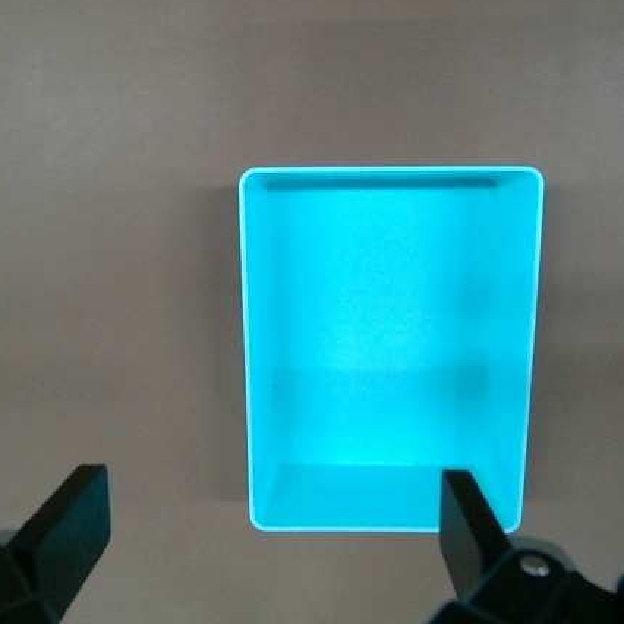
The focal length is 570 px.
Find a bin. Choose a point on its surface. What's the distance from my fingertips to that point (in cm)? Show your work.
Where the fingertips would meet: pixel (279, 481), depth ≈ 16.4 cm
Bin: pixel (390, 346), depth ≈ 56.9 cm
Forward = object depth - fingertip depth = 56.9 - 16.4 = 40.5 cm
Right of the fingertips ≈ 8.4 cm
Down from the fingertips ≈ 1.2 cm
Distance = √(forward² + right² + down²) = √(40.5² + 8.4² + 1.2²) = 41.4 cm
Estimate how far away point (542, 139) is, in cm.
53.4
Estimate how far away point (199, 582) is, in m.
0.629
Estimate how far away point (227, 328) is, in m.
0.576
